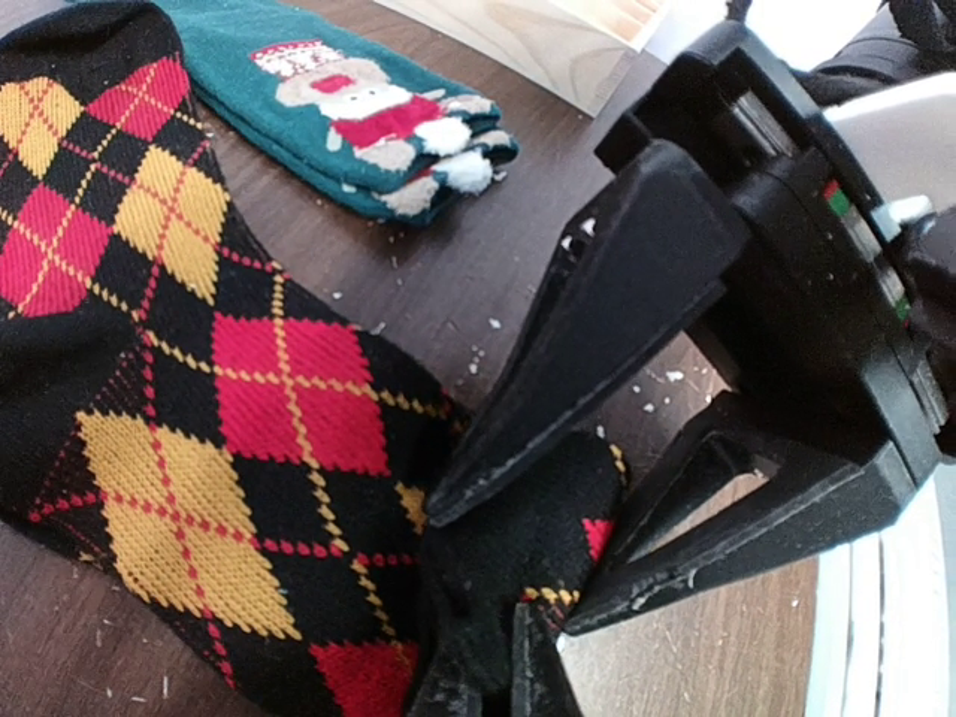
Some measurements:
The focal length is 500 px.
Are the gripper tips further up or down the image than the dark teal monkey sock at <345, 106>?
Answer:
Down.
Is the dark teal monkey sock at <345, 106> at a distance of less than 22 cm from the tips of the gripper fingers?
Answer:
Yes.
